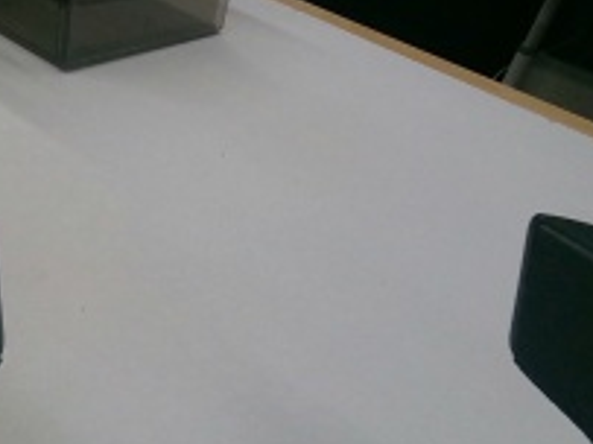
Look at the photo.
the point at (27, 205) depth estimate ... 22cm
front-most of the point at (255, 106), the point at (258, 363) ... the point at (258, 363)
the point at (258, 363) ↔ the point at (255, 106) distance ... 18cm
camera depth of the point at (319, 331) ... 21cm
